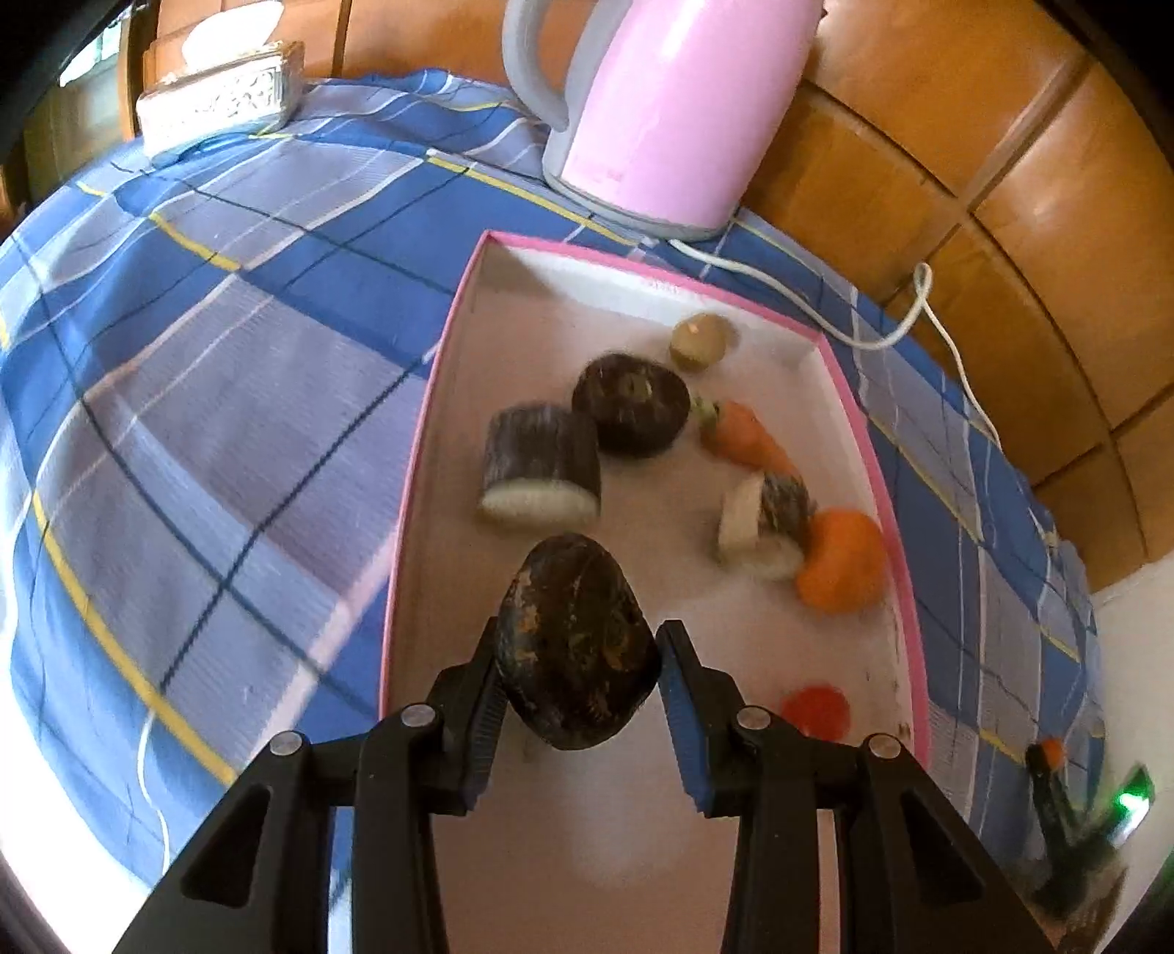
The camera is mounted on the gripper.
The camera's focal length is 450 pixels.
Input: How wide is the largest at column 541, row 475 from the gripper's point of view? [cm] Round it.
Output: Approx. 3 cm
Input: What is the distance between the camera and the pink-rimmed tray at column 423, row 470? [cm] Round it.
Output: Approx. 12 cm
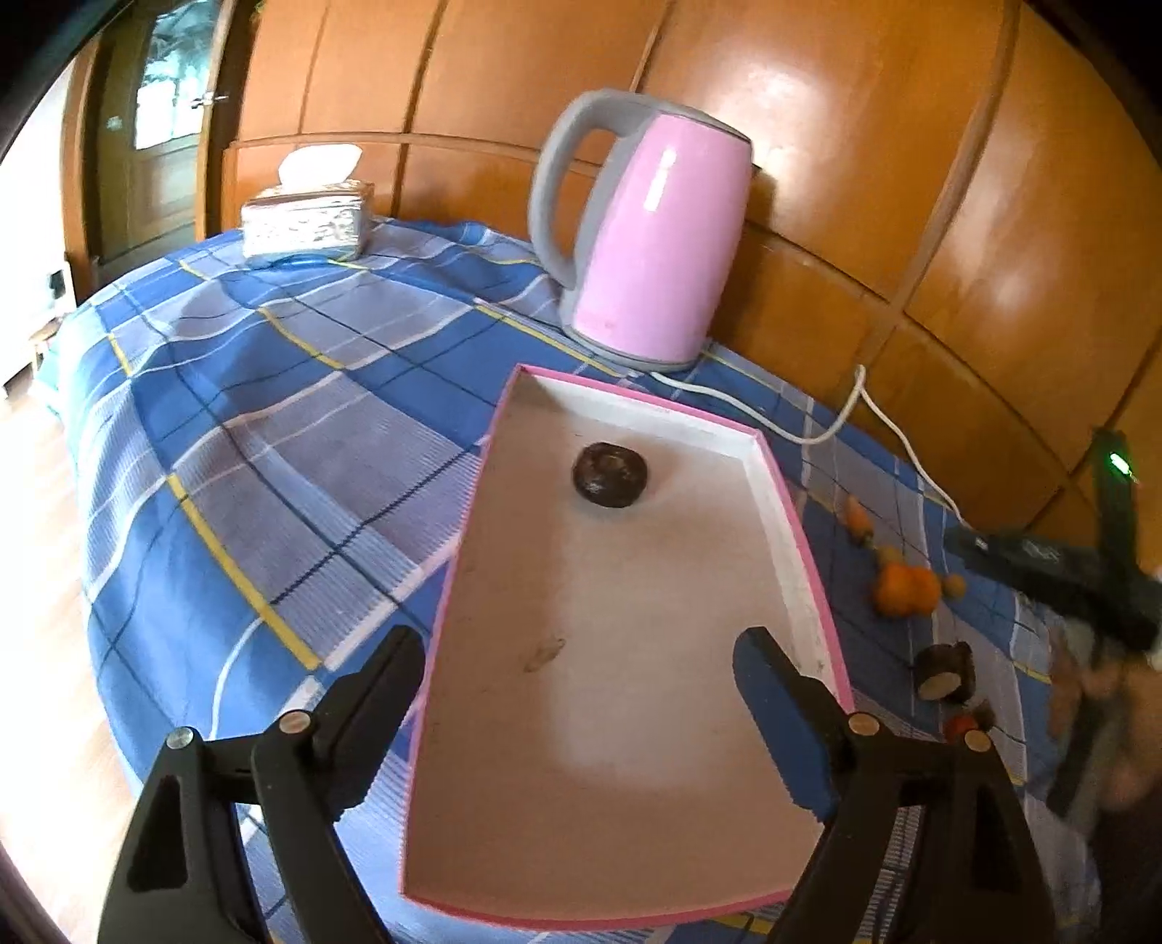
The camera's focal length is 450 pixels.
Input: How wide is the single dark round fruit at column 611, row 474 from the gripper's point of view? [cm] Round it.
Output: Approx. 4 cm
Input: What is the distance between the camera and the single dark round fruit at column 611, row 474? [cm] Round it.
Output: Approx. 25 cm
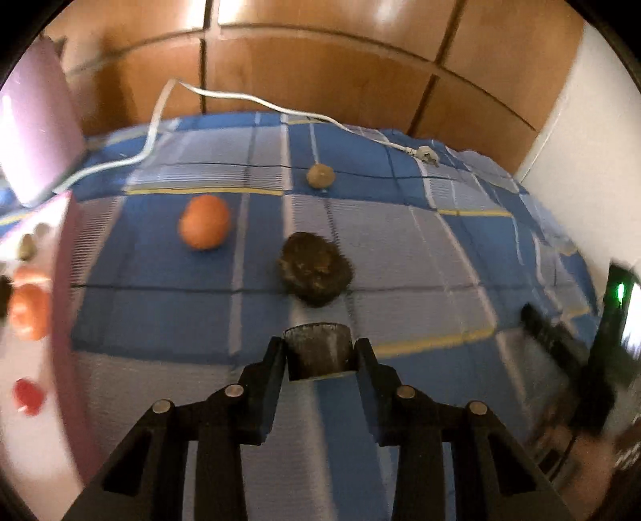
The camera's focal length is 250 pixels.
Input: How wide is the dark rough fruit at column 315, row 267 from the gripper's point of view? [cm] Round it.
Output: Approx. 5 cm
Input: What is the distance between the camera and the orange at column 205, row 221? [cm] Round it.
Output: Approx. 15 cm
